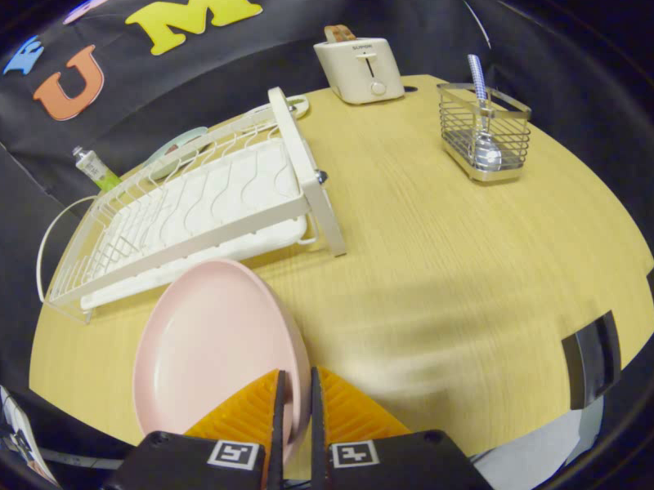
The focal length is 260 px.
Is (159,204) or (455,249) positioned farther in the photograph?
(159,204)

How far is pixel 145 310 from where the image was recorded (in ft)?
0.802

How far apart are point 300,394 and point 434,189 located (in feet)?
0.860

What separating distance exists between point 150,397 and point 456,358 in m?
0.263

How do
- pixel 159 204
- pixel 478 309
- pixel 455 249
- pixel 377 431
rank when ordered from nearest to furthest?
pixel 377 431 → pixel 478 309 → pixel 455 249 → pixel 159 204

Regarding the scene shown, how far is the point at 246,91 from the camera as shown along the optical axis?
604 millimetres

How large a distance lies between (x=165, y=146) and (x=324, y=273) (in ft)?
2.235

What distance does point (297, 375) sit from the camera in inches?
4.33

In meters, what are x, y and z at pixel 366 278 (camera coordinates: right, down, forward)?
(0.033, 0.031, 0.214)

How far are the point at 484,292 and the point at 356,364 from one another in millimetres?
120

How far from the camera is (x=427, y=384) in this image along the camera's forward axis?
145mm

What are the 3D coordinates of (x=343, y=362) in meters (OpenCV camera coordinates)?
(0.014, 0.094, 0.169)

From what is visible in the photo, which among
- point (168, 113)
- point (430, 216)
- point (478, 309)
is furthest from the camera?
point (168, 113)

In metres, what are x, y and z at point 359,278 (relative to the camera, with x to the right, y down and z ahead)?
(0.027, 0.032, 0.216)

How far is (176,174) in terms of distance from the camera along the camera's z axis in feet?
1.528

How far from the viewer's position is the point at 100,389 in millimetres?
177

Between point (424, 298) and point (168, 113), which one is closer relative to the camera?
point (424, 298)

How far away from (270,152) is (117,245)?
315mm

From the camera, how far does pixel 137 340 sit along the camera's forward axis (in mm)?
219

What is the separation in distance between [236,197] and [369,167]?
17.7 centimetres

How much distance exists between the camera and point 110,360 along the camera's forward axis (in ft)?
0.672

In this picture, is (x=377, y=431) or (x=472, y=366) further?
(x=472, y=366)

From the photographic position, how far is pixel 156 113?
57.5cm
